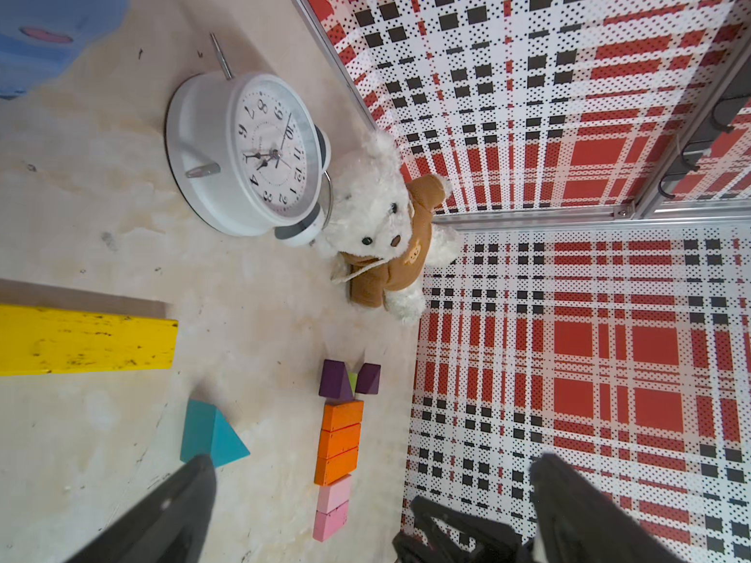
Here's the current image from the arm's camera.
**If the orange bar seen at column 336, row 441 is moved to line up with the still gripper, must that move be to the right? Return JSON.**
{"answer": true}

**When the teddy bear is the comparison point, does the alarm clock sit closer to the camera or farther from it? Return JSON.**
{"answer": "closer"}

**Is the teddy bear in line with the gripper's direction of pointing to within 0.02 m? Return JSON.**
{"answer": false}

**Imagine someone sliding the alarm clock over to the teddy bear. Right or left, in the image? Return JSON.**
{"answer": "right"}

**does moving the orange bar to the alarm clock mean bringing it closer to the camera or farther from the camera? Return JSON.**
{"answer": "closer"}

**Image-space vertical direction of the alarm clock relative to the orange bar: up or down? Return JSON.**
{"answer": "up"}

